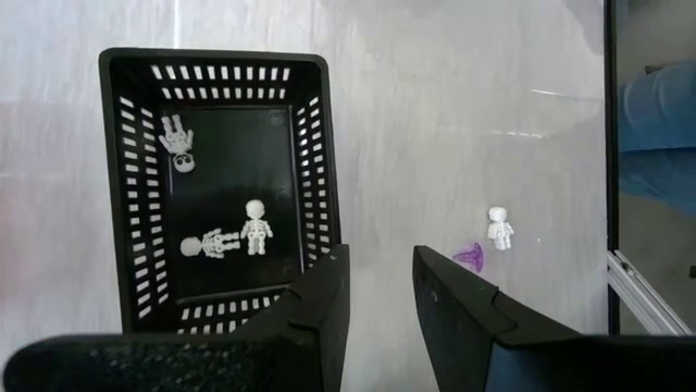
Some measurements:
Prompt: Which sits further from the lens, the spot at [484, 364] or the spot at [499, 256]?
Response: The spot at [499, 256]

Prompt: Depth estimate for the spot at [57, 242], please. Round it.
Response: 0.21 meters

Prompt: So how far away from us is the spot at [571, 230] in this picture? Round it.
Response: 0.32 meters

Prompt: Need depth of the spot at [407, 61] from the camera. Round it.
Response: 0.27 meters

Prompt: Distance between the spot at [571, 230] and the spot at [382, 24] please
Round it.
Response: 0.25 meters

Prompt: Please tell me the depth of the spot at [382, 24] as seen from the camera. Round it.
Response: 0.26 meters

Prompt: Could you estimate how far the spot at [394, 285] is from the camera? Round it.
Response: 0.27 meters

